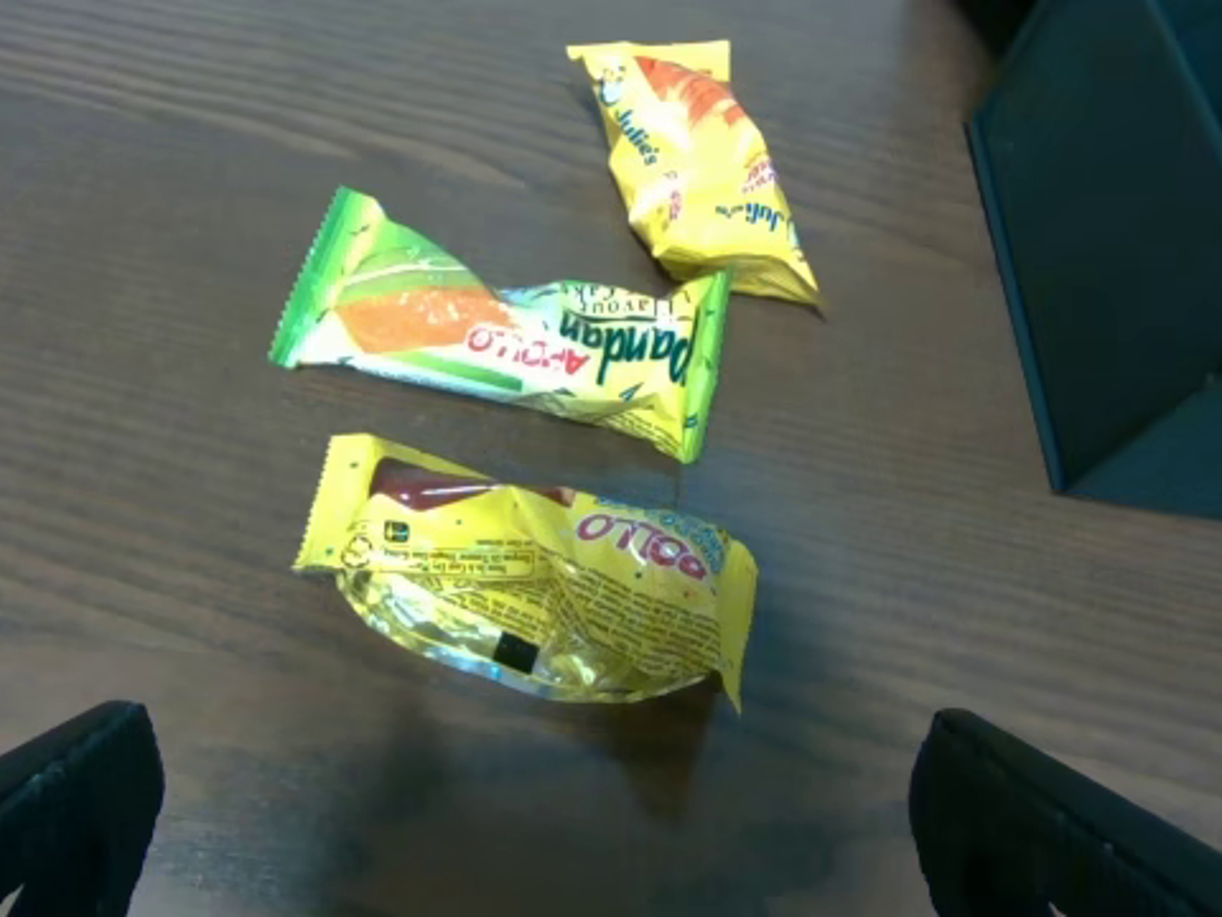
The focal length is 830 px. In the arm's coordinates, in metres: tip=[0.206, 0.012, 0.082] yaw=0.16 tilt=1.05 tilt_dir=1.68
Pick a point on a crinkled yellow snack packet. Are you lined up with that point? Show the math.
Crinkled yellow snack packet: pixel (571, 594)
Where the gripper would land if lowered straight down: (479, 867)
Gap right in the picture ≈ 0.017 m
Gap up in the picture ≈ 0.053 m
Picture right, in the arm's axes = (cos(yaw), sin(yaw)) = (cos(0.16), sin(0.16)) = (0.987, 0.159)
Picture up, in the arm's axes = (-sin(yaw), cos(yaw)) = (-0.159, 0.987)
Move = gap right × picture right + gap up × picture up = 0.017 × (0.987, 0.159) + 0.053 × (-0.159, 0.987) = (0.008, 0.055) m
New position = tip + move = (0.206, 0.012) + (0.008, 0.055) = (0.214, 0.067) m
Length of the move = √(0.008² + 0.055²) = 0.056 m
Lined up (within 0.02 m)? 0.056 ≥ 0.02, so no
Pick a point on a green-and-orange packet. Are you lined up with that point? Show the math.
Green-and-orange packet: pixel (589, 352)
Where the gripper would land if lowered straight down: (479, 867)
Gap right in the picture ≈ 0.022 m
Gap up in the picture ≈ 0.123 m
Picture right, in the arm's axes = (cos(yaw), sin(yaw)) = (cos(0.16), sin(0.16)) = (0.987, 0.159)
Picture up, in the arm's axes = (-sin(yaw), cos(yaw)) = (-0.159, 0.987)
Move = gap right × picture right + gap up × picture up = 0.022 × (0.987, 0.159) + 0.123 × (-0.159, 0.987) = (0.002, 0.125) m
New position = tip + move = (0.206, 0.012) + (0.002, 0.125) = (0.208, 0.137) m
Length of the move = √(0.002² + 0.125²) = 0.125 m
Lined up (within 0.02 m)? 0.125 ≥ 0.02, so no
